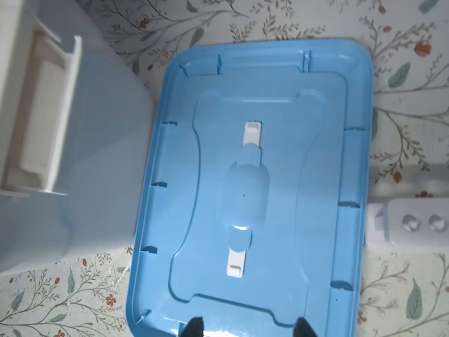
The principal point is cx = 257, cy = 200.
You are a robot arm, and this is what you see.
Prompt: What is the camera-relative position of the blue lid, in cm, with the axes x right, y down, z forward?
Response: (2.4, -0.1, 25.4)

